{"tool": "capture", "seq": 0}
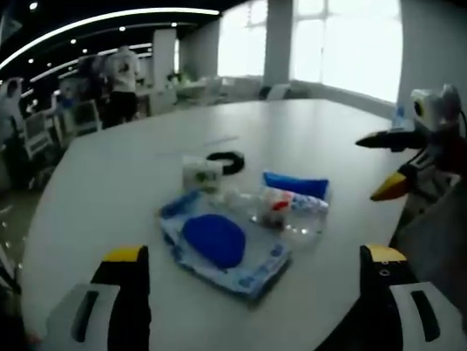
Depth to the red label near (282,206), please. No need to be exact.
Approximately 27 cm.
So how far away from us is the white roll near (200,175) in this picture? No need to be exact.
Roughly 36 cm.
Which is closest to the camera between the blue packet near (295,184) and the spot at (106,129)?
I'd say the blue packet near (295,184).
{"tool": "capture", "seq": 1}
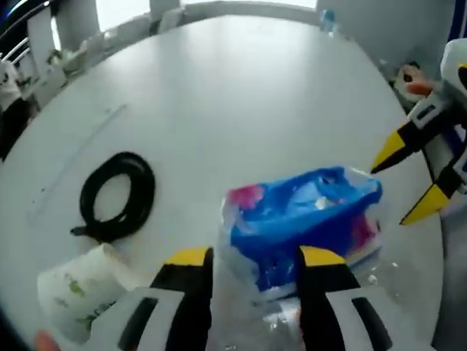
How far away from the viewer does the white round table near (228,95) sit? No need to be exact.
That's 29 cm.
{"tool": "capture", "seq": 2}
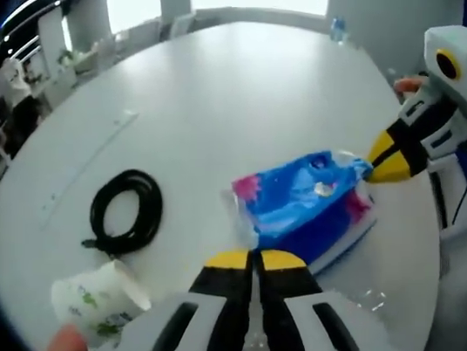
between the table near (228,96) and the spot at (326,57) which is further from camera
The spot at (326,57), by depth.
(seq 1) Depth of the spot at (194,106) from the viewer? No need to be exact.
About 27 cm from the camera.
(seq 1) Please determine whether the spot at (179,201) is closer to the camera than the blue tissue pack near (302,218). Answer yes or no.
No
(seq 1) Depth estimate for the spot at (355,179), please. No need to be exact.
Estimated at 15 cm.
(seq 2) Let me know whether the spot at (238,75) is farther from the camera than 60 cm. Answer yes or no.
No
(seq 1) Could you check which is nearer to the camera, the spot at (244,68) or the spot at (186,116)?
I'd say the spot at (186,116).
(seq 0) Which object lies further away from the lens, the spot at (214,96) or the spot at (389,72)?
The spot at (214,96), I'd say.
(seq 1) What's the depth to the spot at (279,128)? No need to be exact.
I'd estimate 24 cm.
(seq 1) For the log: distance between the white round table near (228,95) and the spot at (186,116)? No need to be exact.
Close to 8 cm.
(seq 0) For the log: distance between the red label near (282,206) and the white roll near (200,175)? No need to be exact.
17 cm
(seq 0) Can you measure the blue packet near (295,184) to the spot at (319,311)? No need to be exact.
Estimated: 24 cm.
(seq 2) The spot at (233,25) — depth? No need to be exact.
Close to 118 cm.
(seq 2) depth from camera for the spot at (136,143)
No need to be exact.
Maybe 27 cm.
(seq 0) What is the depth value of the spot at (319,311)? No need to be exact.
16 cm.
